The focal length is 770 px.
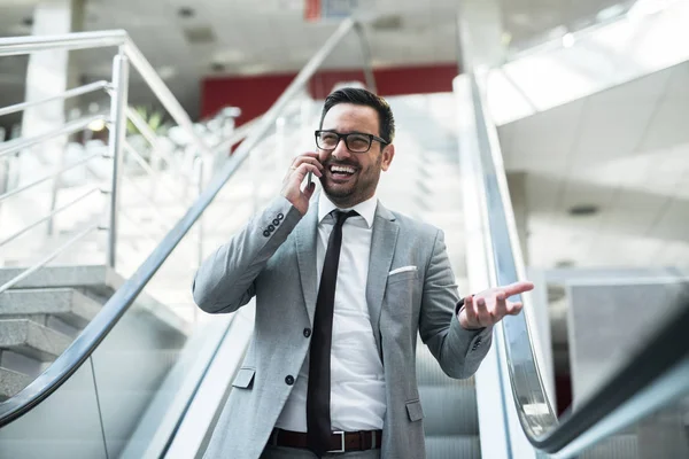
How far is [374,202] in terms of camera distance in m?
2.01

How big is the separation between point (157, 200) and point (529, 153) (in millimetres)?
4228

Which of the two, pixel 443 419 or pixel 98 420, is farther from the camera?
pixel 443 419

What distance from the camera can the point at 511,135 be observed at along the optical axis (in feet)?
26.8

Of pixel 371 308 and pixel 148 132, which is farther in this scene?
pixel 148 132

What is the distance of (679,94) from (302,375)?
677 centimetres

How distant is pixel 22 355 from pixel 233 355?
815mm

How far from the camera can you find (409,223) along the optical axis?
2021 mm

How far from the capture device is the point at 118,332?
8.39 feet

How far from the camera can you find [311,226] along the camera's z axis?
6.40ft

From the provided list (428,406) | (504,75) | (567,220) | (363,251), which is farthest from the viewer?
(567,220)

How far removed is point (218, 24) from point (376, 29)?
2584 millimetres

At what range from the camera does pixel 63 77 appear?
1085 cm

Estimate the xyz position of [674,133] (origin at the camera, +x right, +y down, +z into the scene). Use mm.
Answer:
(3543, -1029, 8211)

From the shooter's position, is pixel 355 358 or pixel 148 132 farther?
pixel 148 132

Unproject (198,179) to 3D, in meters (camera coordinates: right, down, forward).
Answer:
(-0.92, -0.31, 4.82)

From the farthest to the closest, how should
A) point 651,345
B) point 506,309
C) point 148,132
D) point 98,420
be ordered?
1. point 148,132
2. point 98,420
3. point 506,309
4. point 651,345

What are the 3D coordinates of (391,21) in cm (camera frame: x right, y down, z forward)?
(75, -338, 1241)

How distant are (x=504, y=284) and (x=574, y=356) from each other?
375 centimetres

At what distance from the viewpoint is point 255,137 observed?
4453 mm

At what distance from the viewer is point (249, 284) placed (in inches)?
71.1

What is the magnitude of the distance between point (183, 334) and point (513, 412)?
1322 mm

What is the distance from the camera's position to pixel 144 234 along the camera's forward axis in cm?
429
